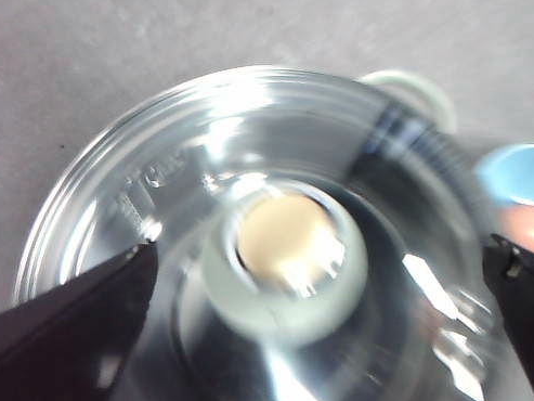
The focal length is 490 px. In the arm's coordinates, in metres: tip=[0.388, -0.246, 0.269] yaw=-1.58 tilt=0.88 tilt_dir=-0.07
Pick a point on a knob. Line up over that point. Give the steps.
Knob: at (286, 266)
Spot straight below the gripper: (308, 319)
Gap right in the image ≈ -0.010 m
Gap up in the image ≈ 0.015 m
Image right, in the arm's axes = (cos(yaw), sin(yaw)) = (cos(-1.58), sin(-1.58)) = (-0.009, -1.000)
Image up, in the arm's axes = (-sin(yaw), cos(yaw)) = (1.000, -0.009)
Move = gap right × image right + gap up × image up = -0.010 × (-0.009, -1.000) + 0.015 × (1.000, -0.009) = (0.015, 0.010) m
Goal = tip + move = (0.388, -0.246) + (0.015, 0.010) = (0.403, -0.236) m
Length of the move = √(0.015² + 0.010²) = 0.018 m
Lined up already (within 0.02 m)? 0.018 < 0.02, so yes
